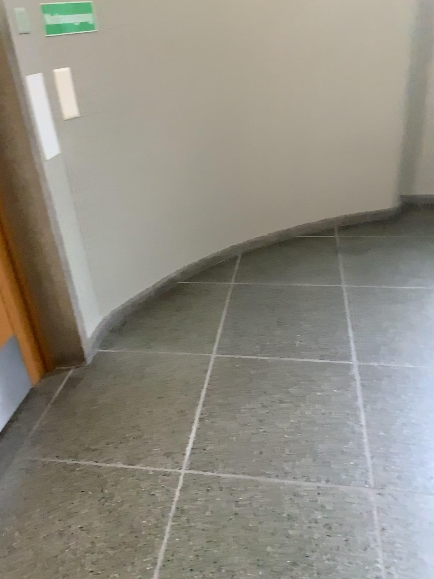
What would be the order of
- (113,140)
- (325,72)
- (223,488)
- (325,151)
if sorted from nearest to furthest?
1. (223,488)
2. (113,140)
3. (325,72)
4. (325,151)

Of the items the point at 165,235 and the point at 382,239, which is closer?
the point at 165,235

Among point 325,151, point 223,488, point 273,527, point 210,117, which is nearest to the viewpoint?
point 273,527

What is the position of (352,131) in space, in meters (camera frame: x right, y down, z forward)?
(0.96, -1.07, 3.36)

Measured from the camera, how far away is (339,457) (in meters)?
1.78

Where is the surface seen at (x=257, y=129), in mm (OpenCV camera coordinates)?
(267, -989, 3072)

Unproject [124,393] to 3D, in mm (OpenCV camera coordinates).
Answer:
(-416, 501, 2176)

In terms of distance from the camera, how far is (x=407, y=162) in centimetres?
378

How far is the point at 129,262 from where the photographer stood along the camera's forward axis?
2.73 meters

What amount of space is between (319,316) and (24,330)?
1.49 meters

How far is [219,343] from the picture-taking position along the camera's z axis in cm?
245

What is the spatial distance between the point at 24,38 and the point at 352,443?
203cm

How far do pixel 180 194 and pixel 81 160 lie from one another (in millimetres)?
751

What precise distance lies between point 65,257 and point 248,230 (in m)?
1.55

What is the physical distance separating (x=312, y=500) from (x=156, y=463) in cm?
58

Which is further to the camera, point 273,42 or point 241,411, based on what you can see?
point 273,42

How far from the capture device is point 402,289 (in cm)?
281

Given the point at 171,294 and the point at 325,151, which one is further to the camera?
the point at 325,151

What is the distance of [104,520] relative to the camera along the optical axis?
162 cm

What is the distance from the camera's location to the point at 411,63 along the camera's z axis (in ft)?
11.3

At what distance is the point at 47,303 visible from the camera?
220 centimetres

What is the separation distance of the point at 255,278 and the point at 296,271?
27cm

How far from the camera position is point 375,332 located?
8.05 feet
